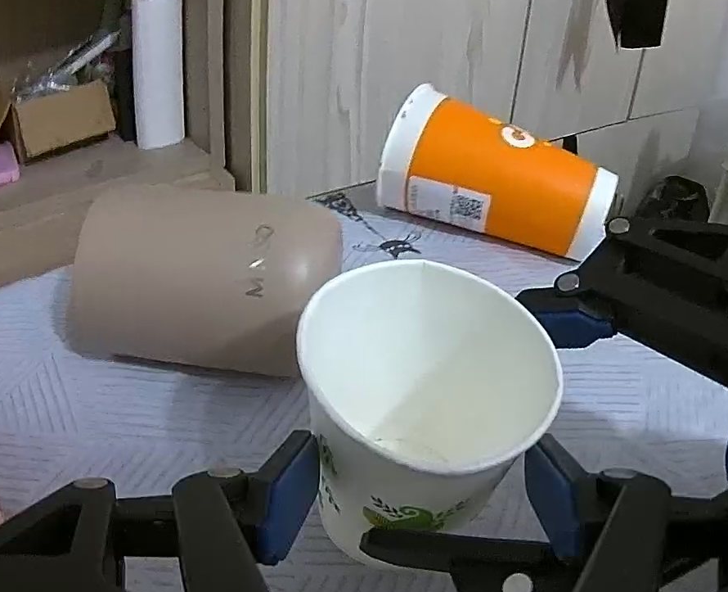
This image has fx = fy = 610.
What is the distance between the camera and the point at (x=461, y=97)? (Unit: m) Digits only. 0.743
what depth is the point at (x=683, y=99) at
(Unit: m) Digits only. 1.138
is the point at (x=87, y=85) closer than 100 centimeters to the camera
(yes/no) Yes
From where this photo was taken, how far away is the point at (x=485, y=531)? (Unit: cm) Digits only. 20.5
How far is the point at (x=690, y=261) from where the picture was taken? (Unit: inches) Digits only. 6.3
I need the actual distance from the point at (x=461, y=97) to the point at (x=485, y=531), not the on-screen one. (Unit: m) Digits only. 0.640
